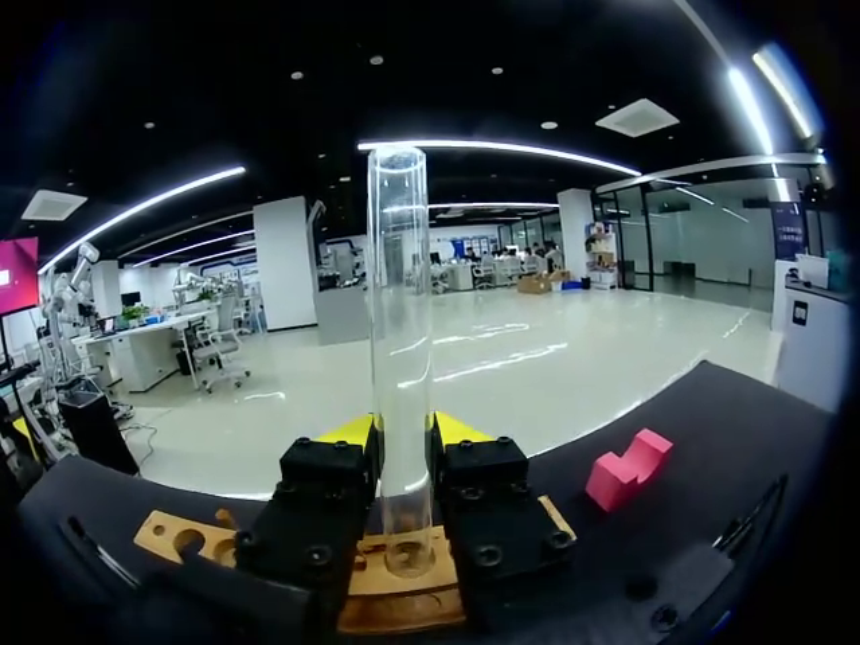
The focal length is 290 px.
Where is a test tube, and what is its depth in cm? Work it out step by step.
Location: (398, 222)
Edge pixels: (371, 362), (430, 361)
Size in pixels = √((430 - 371)² + (362 - 361)²) = 59 px
Real size ≈ 2.0 cm
Depth = focal length × real size / size in pixels = 290 × 2.0 / 59 = 9.8 cm
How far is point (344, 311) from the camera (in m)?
3.74
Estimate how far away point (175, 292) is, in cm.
331.7
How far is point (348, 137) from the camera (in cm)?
328.1
